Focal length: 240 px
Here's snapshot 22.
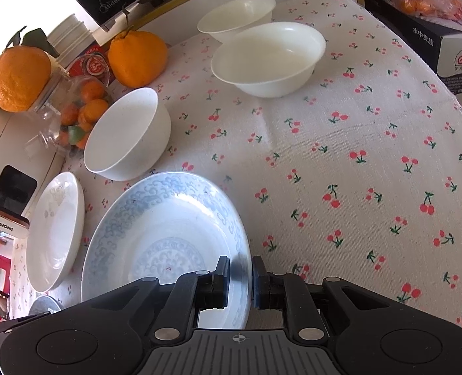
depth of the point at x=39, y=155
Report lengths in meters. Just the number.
0.323
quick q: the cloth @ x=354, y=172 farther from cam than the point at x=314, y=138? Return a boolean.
False
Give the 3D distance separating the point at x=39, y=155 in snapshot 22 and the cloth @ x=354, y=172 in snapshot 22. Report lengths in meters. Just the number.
0.448
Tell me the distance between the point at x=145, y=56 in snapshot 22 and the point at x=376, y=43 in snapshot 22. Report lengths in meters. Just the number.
0.309
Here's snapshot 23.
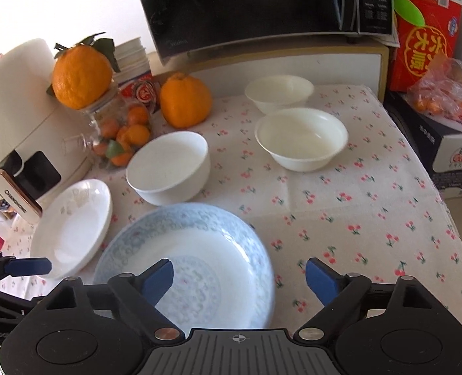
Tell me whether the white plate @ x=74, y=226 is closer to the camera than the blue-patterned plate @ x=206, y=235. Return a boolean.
False
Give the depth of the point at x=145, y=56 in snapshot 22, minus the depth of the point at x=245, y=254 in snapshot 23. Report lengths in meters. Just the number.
0.079
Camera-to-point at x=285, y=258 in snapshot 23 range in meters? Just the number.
0.230
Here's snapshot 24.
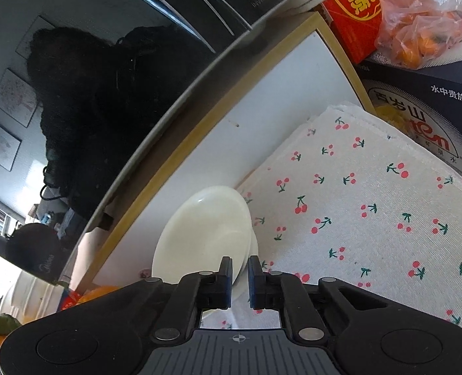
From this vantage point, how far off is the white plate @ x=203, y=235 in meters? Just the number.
0.208
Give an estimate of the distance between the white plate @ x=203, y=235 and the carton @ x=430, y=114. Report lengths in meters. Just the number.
0.431
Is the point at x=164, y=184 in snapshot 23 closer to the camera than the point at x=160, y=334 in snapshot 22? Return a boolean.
False
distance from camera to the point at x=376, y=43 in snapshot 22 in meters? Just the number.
0.217
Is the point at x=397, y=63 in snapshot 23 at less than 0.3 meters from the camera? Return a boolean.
False
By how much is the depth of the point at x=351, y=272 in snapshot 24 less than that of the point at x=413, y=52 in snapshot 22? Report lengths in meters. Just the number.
0.047
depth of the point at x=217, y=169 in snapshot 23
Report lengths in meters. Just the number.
0.340
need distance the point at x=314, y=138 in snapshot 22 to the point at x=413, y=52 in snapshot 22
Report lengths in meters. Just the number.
0.177
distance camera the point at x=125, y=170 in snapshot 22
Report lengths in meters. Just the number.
0.228
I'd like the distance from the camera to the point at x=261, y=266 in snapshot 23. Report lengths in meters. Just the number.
0.203
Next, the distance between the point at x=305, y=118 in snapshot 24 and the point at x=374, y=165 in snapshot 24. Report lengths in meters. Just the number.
0.132
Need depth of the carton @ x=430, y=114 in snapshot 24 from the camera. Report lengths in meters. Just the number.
0.317
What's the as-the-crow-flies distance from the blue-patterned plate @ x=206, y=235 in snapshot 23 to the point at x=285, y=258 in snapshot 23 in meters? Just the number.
0.086
